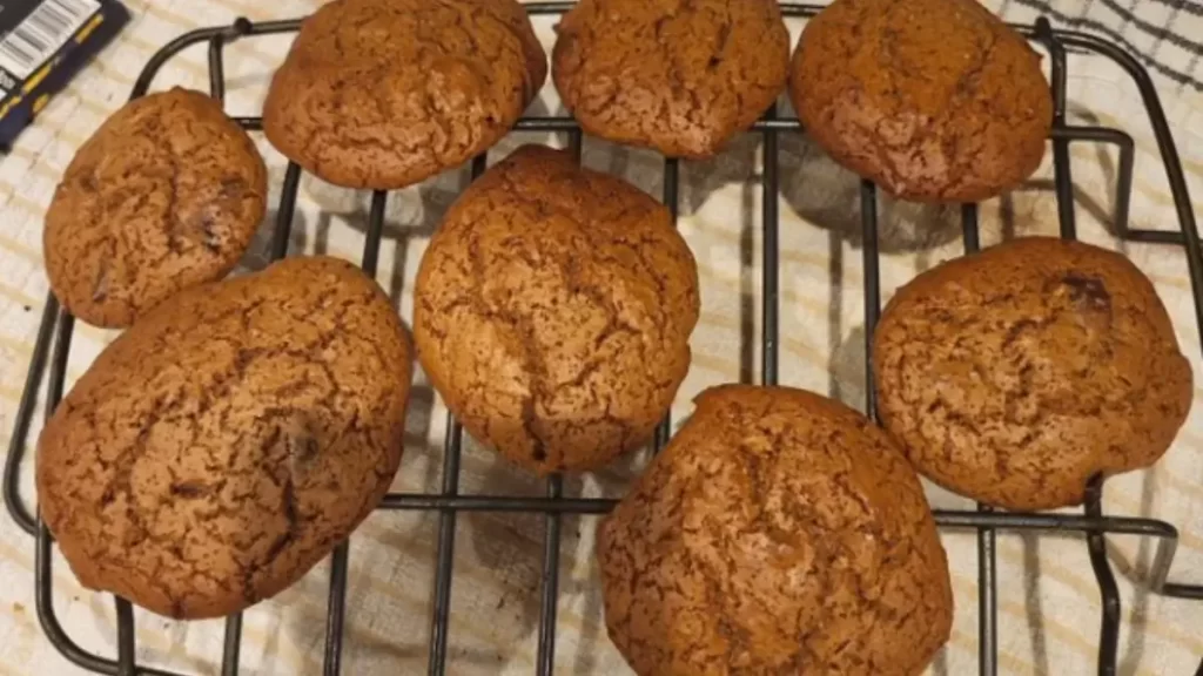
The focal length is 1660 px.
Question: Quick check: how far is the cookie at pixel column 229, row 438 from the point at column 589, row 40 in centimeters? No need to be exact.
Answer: 13 cm

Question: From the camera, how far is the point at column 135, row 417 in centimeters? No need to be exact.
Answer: 37 cm

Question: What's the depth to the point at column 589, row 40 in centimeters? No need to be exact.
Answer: 41 cm

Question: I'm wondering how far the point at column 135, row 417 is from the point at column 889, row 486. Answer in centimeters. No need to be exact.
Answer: 17 cm

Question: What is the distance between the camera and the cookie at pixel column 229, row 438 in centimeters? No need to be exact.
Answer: 36 cm

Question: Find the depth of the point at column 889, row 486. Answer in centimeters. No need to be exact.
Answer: 36 cm

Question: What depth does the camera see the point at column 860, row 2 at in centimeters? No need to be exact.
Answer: 42 cm

